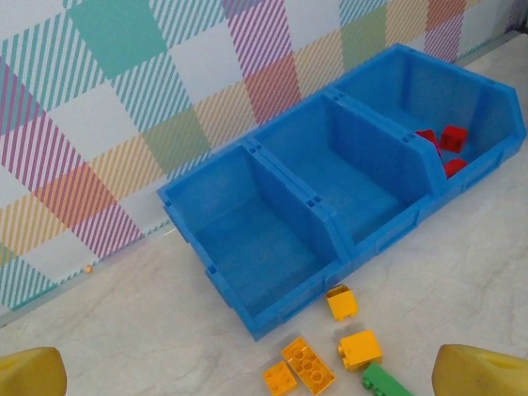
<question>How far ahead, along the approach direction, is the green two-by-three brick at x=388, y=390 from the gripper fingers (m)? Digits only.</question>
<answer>0.200</answer>
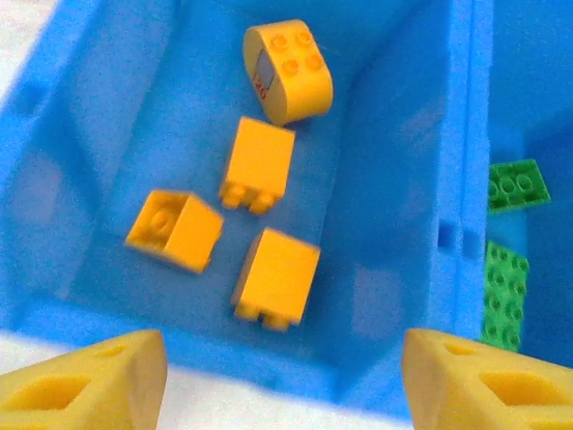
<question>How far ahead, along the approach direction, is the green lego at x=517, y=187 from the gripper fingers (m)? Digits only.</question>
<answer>0.185</answer>
